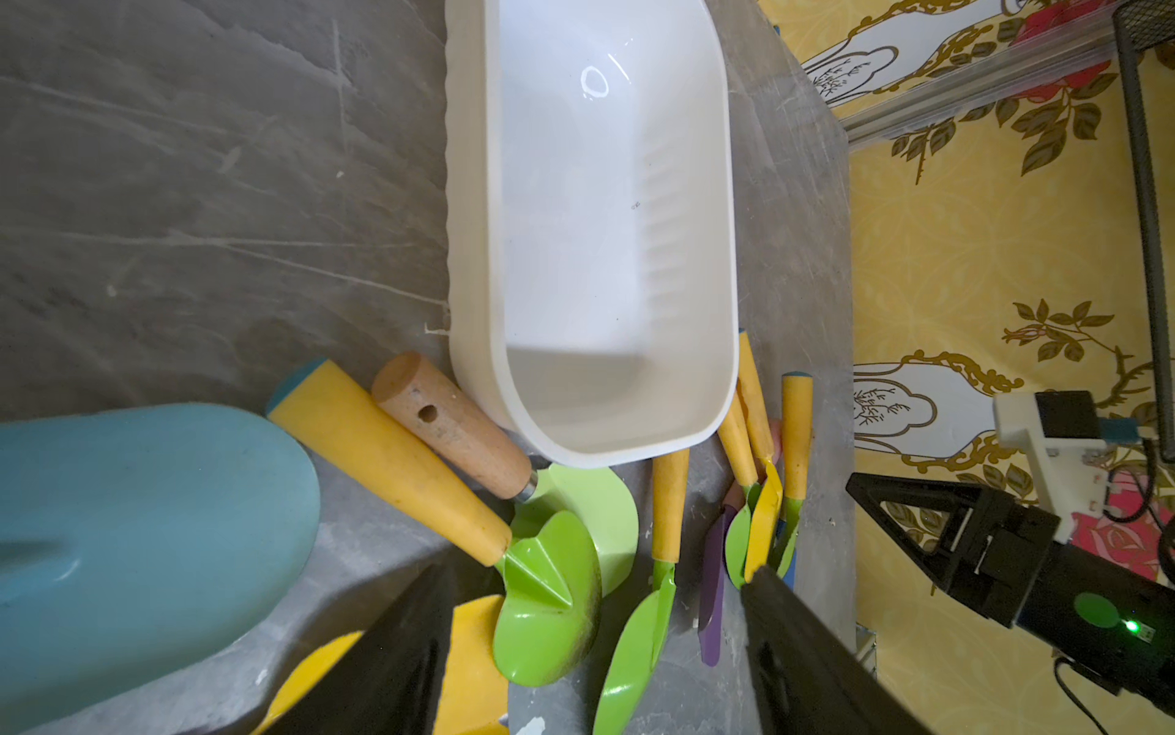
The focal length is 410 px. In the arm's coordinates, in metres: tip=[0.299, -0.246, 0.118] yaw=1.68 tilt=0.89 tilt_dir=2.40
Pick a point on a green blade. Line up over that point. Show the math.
Green blade: at (548, 618)
Going straight down, the gripper lands at: (439, 511)
Offset right in the picture ≈ 0.053 m
Offset up in the picture ≈ -0.056 m
Picture right, in the arm's axes = (cos(yaw), sin(yaw)) = (cos(1.68), sin(1.68)) = (-0.109, 0.994)
Picture up, in the arm's axes = (-sin(yaw), cos(yaw)) = (-0.994, -0.109)
Move = offset right * picture right + offset up * picture up = 0.053 * (-0.109, 0.994) + (-0.056) * (-0.994, -0.109) = (0.050, 0.059) m
New position = tip + move = (0.299, -0.246) + (0.050, 0.059) = (0.349, -0.187) m
Distance to move = sqrt(0.050^2 + 0.059^2) = 0.077 m
Lined up already (within 0.02 m)? 0.077 >= 0.02, so no
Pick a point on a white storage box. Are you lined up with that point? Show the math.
White storage box: at (593, 335)
Going straight down, the gripper lands at: (439, 511)
Offset right in the picture ≈ 0.105 m
Offset up in the picture ≈ 0.074 m
Picture right, in the arm's axes = (cos(yaw), sin(yaw)) = (cos(1.68), sin(1.68)) = (-0.109, 0.994)
Picture up, in the arm's axes = (-sin(yaw), cos(yaw)) = (-0.994, -0.109)
Move = offset right * picture right + offset up * picture up = 0.105 * (-0.109, 0.994) + 0.074 * (-0.994, -0.109) = (-0.085, 0.096) m
New position = tip + move = (0.299, -0.246) + (-0.085, 0.096) = (0.214, -0.150) m
Distance to move = sqrt((-0.085)^2 + 0.096^2) = 0.128 m
Lined up (within 0.02 m)? 0.128 >= 0.02, so no
